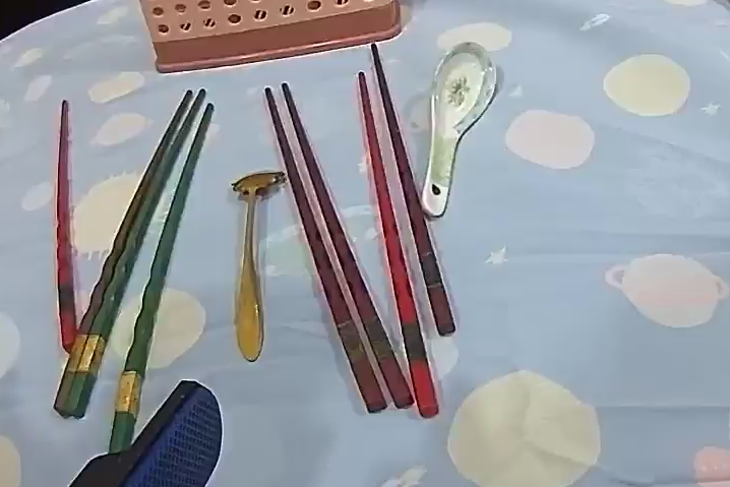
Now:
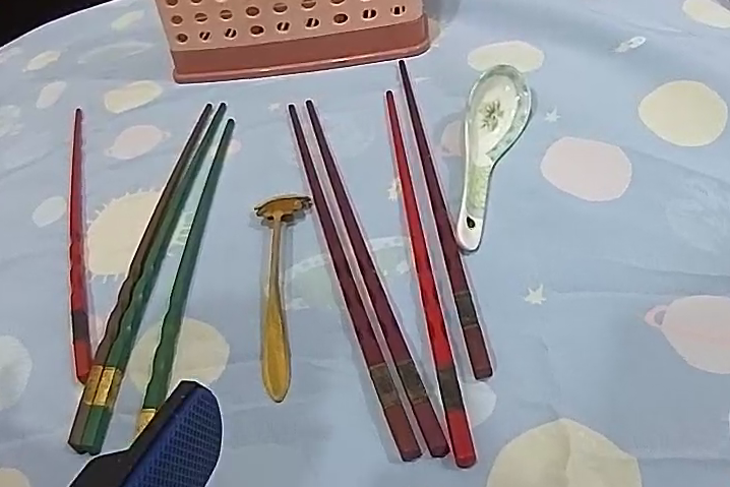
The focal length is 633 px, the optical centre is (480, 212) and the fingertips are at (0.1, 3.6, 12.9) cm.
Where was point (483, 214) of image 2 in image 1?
[449, 183]
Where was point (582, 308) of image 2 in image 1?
[543, 269]
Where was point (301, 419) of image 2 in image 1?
[273, 378]
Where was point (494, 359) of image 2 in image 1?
[457, 316]
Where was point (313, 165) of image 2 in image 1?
[288, 143]
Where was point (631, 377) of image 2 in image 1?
[591, 332]
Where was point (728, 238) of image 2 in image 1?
[688, 201]
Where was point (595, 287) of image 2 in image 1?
[556, 249]
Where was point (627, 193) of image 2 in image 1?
[589, 161]
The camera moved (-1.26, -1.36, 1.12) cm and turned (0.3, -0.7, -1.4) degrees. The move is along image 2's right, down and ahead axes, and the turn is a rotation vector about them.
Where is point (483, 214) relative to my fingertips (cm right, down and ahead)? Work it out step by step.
In image 1: (449, 183)
Lens distortion: small
Without the rotation = (449, 183) rotated by (-0.3, 0.7, 1.4) degrees = (457, 186)
Parallax in y = 186 - 214 = -28 px
Pixels from centre = 186 - 212 = -26 px
Depth = (focal length × move down - pixels from centre × move ahead) / parallax = (633 × (-1.36) - (-26) × 1.12) / (-28) = (-860.88 - (-29.12)) / (-28) = -831.76 / (-28) = 29.7 cm
Right of the camera = (x - centre x) × depth / focal length = (483 - 480) × 29.7 / 633 = 0.1 cm
Down from the camera = (y - centre y) × depth / focal length = (214 - 212) × 29.7 / 633 = 0.1 cm
Offset = (right, down, depth) - fingertips = (0.1, 0.1, 29.7) - (0.1, 3.6, 12.9) = (0.0, -3.5, 16.8) cm
Would closing now pinch that exact spot? no
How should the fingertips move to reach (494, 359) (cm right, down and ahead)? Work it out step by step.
In image 1: (457, 316)
Lens distortion: small
Without the rotation = (457, 316) rotated by (-0.3, 0.7, 1.4) degrees = (462, 319)
Parallax in y = 319 - 359 = -40 px
Pixels from centre = 319 - 212 = 107 px
Depth = (focal length × move down - pixels from centre × move ahead) / parallax = (633 × (-1.36) - 107 × 1.12) / (-40) = (-860.88 - 119.84) / (-40) = -980.72 / (-40) = 24.5 cm
Right of the camera = (x - centre x) × depth / focal length = (494 - 480) × 24.5 / 633 = 0.5 cm
Down from the camera = (y - centre y) × depth / focal length = (359 - 212) × 24.5 / 633 = 5.7 cm
Offset = (right, down, depth) - fingertips = (0.5, 5.7, 24.5) - (0.1, 3.6, 12.9) = (0.4, 2.1, 11.6) cm
Would closing now pinch that exact spot? no
